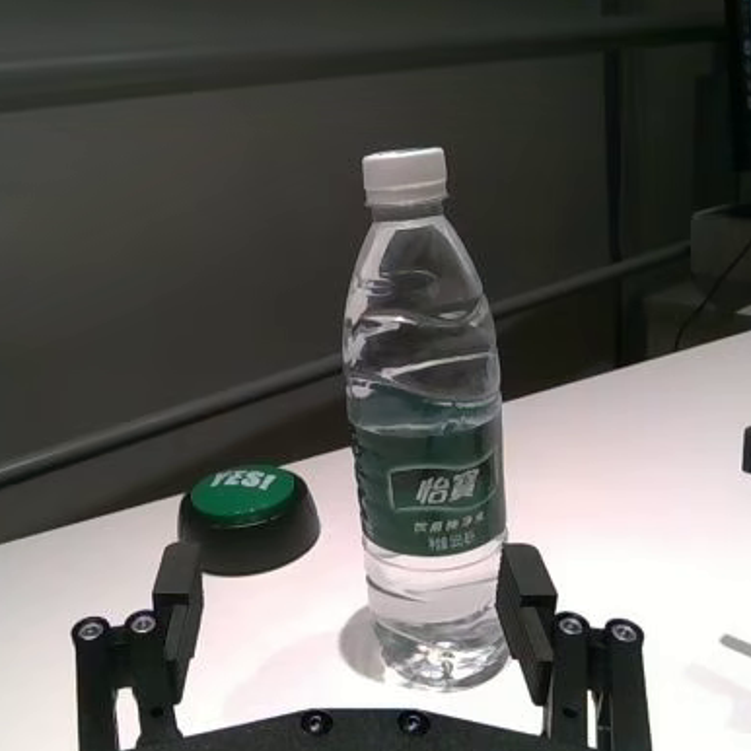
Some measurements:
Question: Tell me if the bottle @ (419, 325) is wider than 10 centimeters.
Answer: nope

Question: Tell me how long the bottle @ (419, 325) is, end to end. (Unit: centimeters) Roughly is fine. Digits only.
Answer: 23

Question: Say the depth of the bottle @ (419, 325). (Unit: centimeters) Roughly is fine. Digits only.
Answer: 29

